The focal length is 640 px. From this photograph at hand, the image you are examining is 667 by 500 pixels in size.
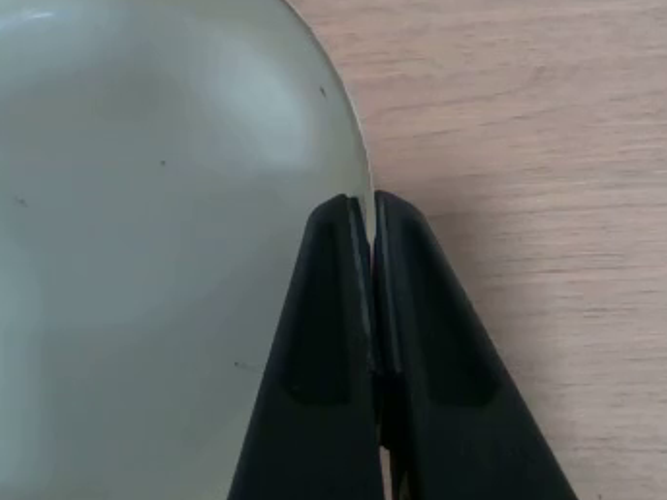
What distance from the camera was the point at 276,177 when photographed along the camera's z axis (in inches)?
6.01

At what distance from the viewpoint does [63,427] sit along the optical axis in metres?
0.155

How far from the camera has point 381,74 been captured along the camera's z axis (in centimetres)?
16.8

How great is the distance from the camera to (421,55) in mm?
168

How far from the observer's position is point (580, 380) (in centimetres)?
14.4

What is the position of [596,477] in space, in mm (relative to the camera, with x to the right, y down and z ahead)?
(57, 49, 139)

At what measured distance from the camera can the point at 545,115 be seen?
0.161m

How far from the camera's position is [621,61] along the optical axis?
163 mm

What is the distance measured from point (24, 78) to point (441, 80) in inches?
4.26

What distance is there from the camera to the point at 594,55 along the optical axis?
0.538ft

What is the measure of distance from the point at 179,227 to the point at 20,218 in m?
0.043

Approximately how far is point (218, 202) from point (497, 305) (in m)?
0.072

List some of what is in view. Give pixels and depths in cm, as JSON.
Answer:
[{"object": "shallow plate", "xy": [31, 231], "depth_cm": 16.1}]

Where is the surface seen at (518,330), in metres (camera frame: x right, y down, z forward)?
(0.043, 0.019, 0.148)

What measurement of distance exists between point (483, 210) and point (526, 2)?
0.060 metres
